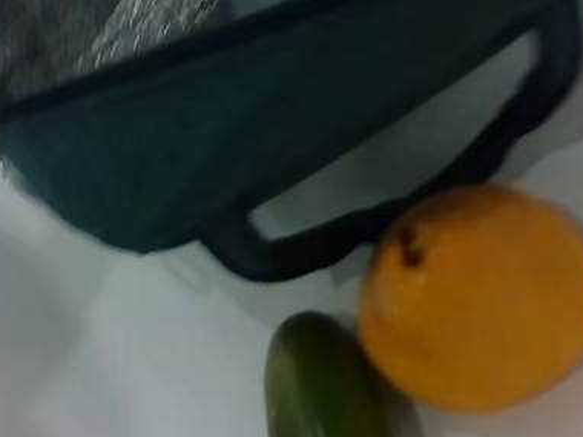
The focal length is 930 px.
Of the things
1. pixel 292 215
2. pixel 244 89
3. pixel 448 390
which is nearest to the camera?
pixel 244 89

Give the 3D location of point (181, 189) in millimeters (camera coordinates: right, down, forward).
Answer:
(-31, -8, 259)

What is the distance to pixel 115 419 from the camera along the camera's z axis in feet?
1.249

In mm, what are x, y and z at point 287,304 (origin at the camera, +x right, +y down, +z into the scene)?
(-2, 34, 372)

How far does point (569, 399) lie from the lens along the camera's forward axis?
31.6cm

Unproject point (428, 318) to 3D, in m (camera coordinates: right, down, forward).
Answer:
(0.044, 0.032, 0.301)

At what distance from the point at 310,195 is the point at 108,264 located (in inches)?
3.89

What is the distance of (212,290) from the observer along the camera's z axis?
387 mm

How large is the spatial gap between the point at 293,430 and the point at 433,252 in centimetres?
7.6

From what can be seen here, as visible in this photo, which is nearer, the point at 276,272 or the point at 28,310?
the point at 276,272

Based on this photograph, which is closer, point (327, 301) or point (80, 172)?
point (80, 172)

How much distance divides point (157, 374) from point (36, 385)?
0.059 meters

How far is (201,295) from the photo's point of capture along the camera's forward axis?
388 mm

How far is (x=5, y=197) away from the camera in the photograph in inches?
17.73

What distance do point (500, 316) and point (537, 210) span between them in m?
0.041

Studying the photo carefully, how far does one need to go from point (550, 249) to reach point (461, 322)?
0.130 feet

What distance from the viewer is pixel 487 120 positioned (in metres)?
0.368

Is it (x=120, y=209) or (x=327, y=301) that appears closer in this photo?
(x=120, y=209)

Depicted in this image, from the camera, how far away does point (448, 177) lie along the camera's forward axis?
1.178 feet

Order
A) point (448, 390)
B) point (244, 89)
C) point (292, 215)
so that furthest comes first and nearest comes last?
1. point (292, 215)
2. point (448, 390)
3. point (244, 89)

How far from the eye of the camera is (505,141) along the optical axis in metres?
0.351

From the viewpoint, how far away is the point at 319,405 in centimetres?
31.2
